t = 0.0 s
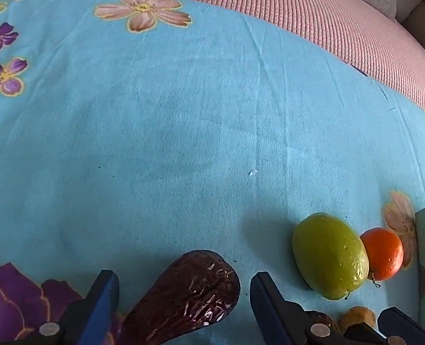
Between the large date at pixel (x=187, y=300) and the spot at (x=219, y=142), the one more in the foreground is the large date at pixel (x=187, y=300).
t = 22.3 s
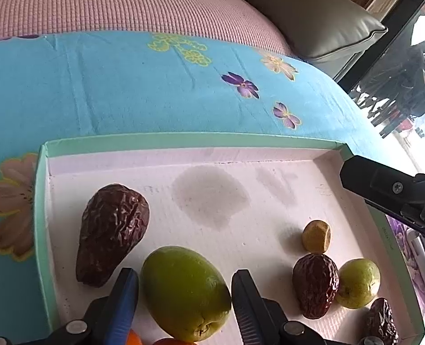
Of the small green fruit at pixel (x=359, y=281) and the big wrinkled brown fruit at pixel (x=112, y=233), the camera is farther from the small green fruit.
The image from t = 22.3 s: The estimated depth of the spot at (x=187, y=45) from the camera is 32.4 cm.
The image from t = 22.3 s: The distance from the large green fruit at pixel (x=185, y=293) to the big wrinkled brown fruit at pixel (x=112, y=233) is 4.8 cm.
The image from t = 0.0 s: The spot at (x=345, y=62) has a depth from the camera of 30.1 cm.
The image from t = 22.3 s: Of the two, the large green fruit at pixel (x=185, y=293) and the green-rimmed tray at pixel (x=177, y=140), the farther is the green-rimmed tray.
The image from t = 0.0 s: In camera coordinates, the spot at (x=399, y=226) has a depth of 19.6 cm.
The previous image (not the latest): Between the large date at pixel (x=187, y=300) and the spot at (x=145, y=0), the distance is 27.0 cm.
